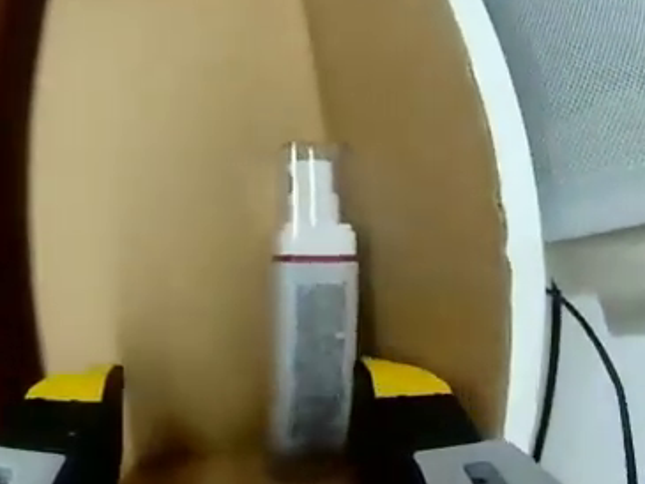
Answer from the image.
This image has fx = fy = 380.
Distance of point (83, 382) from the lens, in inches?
3.2 inches
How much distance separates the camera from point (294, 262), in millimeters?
122 millimeters
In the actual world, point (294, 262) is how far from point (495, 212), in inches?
2.6 inches
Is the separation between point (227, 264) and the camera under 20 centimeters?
Yes
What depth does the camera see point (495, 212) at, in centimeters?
7.8 centimeters
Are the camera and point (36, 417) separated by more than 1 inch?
Yes
